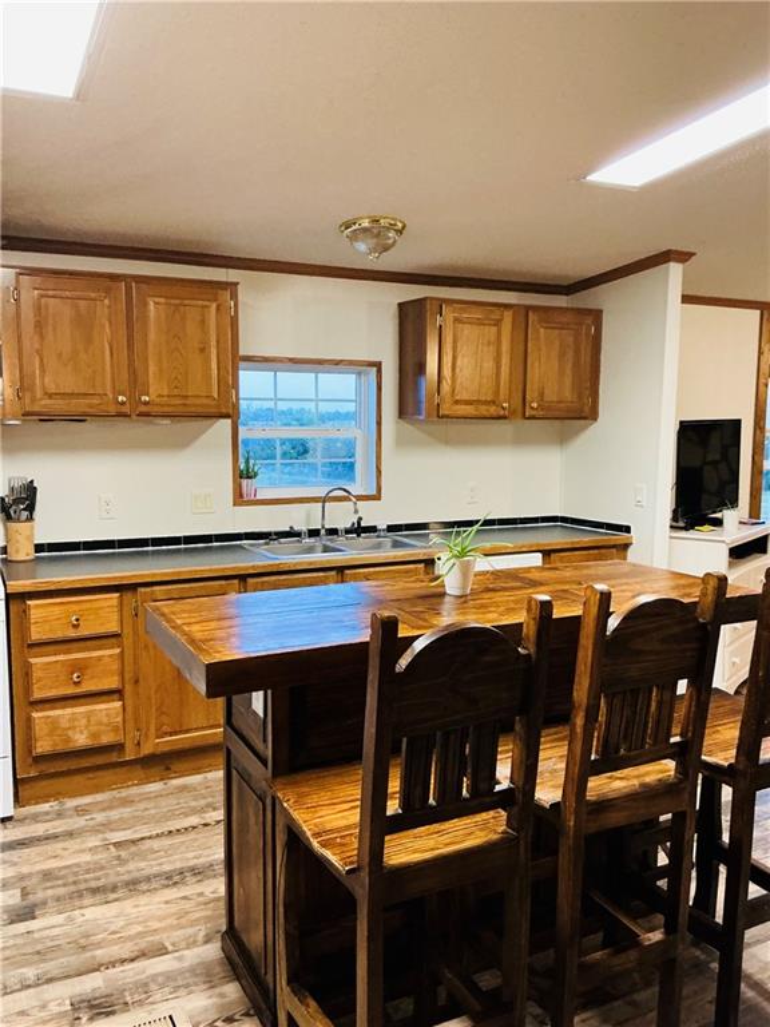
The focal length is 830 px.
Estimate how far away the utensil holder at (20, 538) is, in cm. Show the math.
Edges: (19, 521), (19, 562)
Actual size ≈ 17.9 cm
Apparent size = 562 − 521 = 41 px
Distance from the camera = focal length × actual size ÷ apparent size = 830 × 17.9 ÷ 41 = 362.4 cm
